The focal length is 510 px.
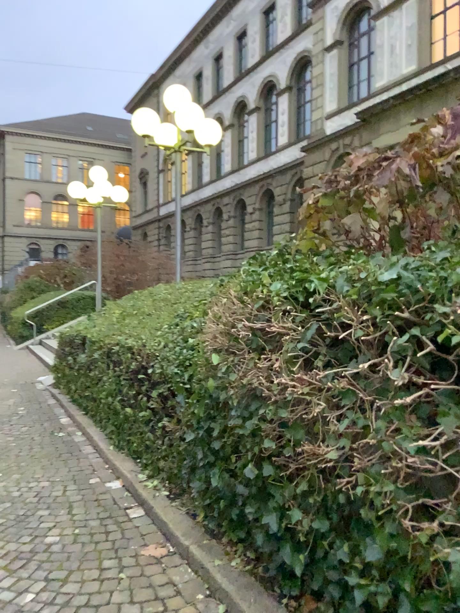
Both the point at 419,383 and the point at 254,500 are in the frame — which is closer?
the point at 419,383

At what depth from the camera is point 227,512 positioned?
8.77ft

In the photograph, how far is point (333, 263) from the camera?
95.4 inches

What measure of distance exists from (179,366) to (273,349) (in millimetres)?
1324

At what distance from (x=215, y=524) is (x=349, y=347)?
1352 mm

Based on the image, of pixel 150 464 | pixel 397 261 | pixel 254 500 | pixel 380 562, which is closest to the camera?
pixel 380 562

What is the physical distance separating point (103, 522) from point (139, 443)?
88cm

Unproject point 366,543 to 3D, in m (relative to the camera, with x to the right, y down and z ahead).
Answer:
(0.45, 0.80, 1.67)

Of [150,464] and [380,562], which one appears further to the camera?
[150,464]

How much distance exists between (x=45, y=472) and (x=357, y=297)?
3.18 meters

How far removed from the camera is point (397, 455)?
1708 mm

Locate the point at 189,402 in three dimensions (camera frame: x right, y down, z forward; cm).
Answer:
(-24, 61, 303)

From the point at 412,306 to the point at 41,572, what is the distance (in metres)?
2.30

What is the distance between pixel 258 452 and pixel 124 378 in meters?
2.53

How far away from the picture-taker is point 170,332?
14.2 ft

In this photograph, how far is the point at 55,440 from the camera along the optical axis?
4832 millimetres

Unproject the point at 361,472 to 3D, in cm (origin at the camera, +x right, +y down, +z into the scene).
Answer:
(47, 61, 179)

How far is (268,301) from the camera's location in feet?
8.75

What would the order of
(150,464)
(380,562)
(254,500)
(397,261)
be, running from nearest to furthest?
(380,562)
(397,261)
(254,500)
(150,464)

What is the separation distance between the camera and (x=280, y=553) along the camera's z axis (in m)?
2.22

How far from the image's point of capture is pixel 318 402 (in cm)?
210

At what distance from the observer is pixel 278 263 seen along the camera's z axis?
2883mm
